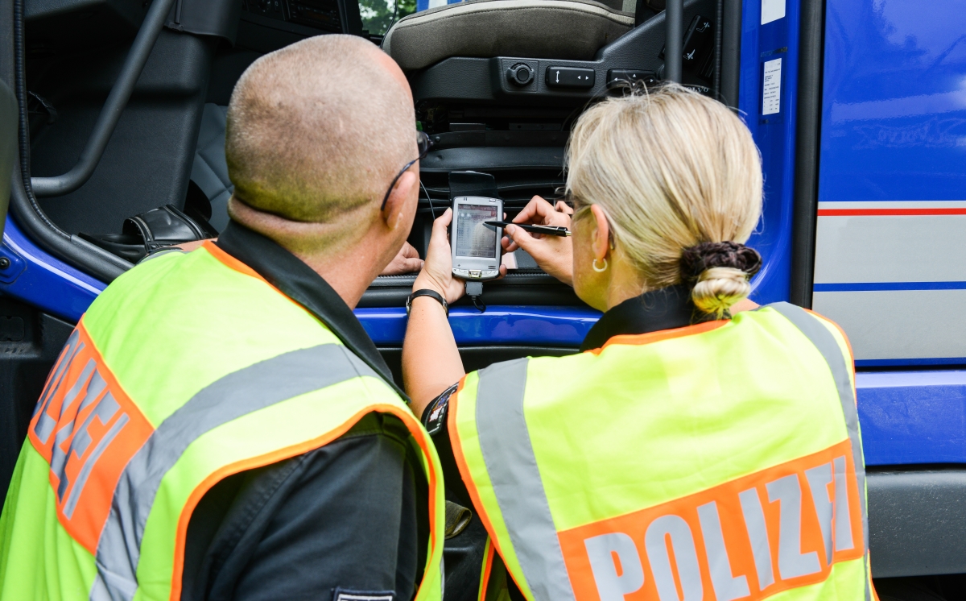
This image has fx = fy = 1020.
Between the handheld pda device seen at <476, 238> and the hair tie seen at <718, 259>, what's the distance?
51 cm
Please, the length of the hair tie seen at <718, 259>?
8 cm
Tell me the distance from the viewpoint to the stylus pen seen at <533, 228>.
141 cm
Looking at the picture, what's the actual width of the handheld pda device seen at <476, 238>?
7 cm
